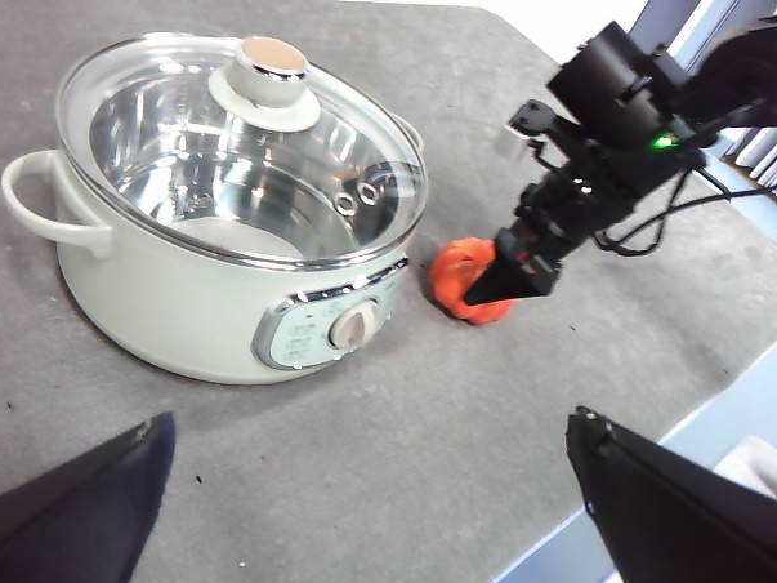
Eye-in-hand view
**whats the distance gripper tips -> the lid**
Roughly 39.6 cm.

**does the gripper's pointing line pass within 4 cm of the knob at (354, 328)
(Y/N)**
N.

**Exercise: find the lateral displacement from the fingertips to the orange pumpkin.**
Right by 7.9 cm.

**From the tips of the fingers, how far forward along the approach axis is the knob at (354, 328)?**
Roughly 23.9 cm.

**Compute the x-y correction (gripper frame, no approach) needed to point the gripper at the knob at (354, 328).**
Left by 1.2 cm, down by 7.3 cm.

